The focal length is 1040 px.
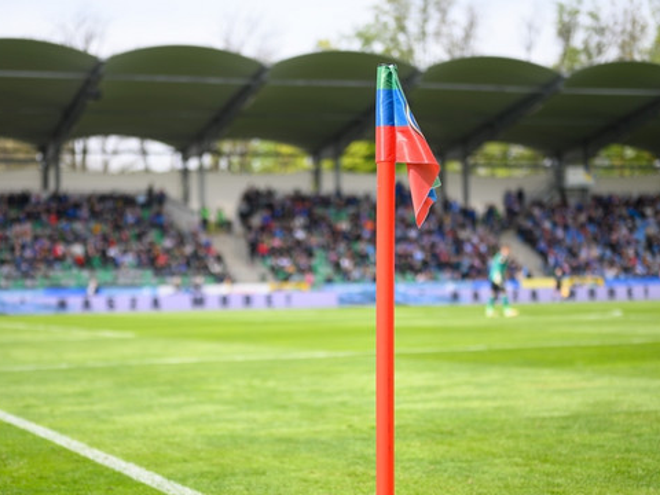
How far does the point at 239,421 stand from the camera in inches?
388

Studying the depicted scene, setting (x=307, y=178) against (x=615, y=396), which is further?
(x=307, y=178)

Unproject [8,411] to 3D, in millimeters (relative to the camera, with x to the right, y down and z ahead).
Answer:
(-3350, 1716, 10713)

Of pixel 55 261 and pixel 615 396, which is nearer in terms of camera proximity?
pixel 615 396

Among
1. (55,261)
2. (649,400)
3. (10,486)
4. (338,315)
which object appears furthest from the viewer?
(55,261)

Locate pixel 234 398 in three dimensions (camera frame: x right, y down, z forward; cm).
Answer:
(-108, 170, 1169)

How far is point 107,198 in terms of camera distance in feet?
173

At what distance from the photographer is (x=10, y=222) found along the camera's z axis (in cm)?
4833

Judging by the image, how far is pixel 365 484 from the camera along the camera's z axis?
22.7 feet

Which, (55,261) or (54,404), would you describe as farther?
(55,261)

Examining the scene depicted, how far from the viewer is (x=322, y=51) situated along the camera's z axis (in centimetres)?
4367

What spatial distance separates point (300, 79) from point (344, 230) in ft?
33.9

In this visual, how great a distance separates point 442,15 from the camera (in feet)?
231

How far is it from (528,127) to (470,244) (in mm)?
7536

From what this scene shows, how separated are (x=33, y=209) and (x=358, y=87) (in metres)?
16.6

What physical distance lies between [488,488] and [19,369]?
34.8 ft

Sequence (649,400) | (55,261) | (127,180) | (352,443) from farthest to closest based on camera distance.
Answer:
(127,180)
(55,261)
(649,400)
(352,443)

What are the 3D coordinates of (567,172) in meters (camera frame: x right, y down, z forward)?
(13.58, -4.30, 60.52)

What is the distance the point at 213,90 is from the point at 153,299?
34.6ft

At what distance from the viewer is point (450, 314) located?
110 ft

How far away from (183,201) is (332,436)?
4720cm

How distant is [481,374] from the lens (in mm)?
13836

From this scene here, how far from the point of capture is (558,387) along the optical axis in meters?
12.3
